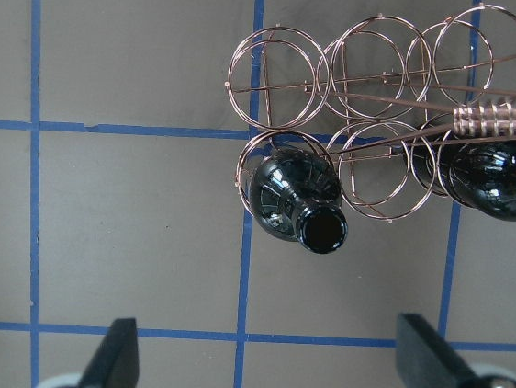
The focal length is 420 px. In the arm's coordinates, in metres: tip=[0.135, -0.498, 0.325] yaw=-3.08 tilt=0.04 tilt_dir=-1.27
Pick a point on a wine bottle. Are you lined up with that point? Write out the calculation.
Wine bottle: at (295, 188)
Spot straight below the gripper: (246, 201)
Gap right in the image ≈ 0.031 m
Gap up in the image ≈ 0.035 m
Image right, in the arm's axes = (cos(yaw), sin(yaw)) = (cos(-3.08), sin(-3.08)) = (-0.998, -0.062)
Image up, in the arm's axes = (-sin(yaw), cos(yaw)) = (0.062, -0.998)
Move = gap right × image right + gap up × image up = 0.031 × (-0.998, -0.062) + 0.035 × (0.062, -0.998) = (-0.029, -0.037) m
New position = tip + move = (0.135, -0.498) + (-0.029, -0.037) = (0.106, -0.535) m
Length of the move = √((-0.029)² + (-0.037)²) = 0.047 m
Lined up (within 0.02 m)? 0.047 ≥ 0.02, so no
